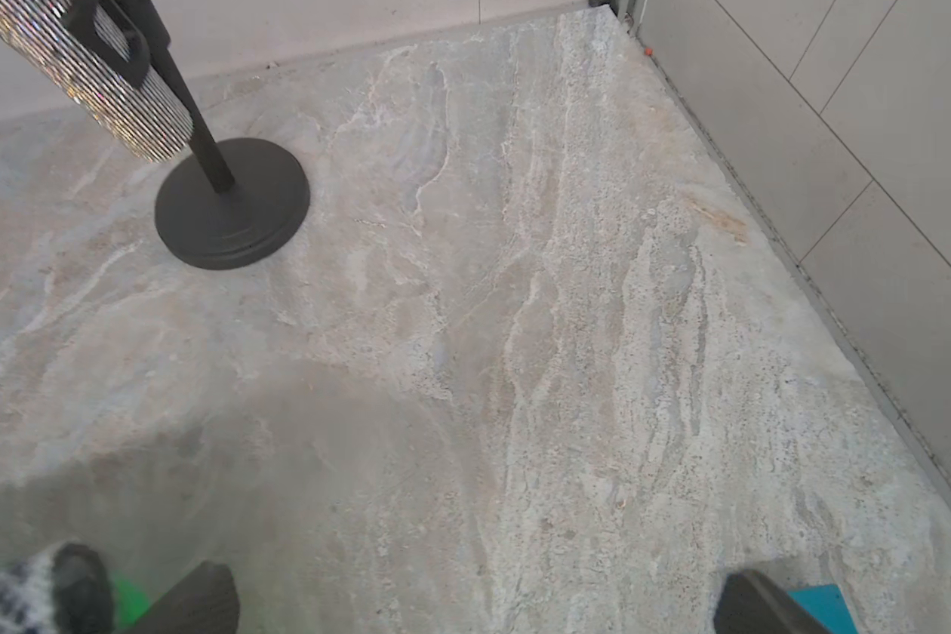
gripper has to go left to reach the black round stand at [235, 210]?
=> Yes
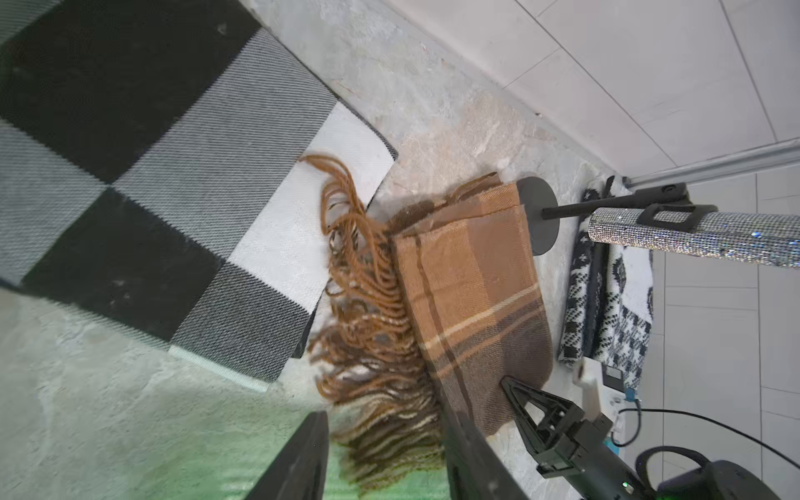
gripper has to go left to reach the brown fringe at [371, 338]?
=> Yes
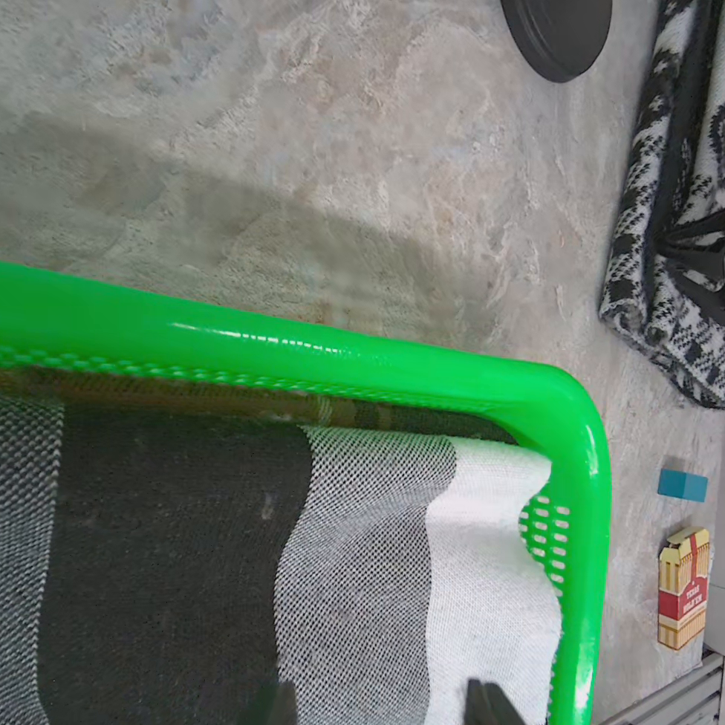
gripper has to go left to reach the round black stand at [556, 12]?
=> No
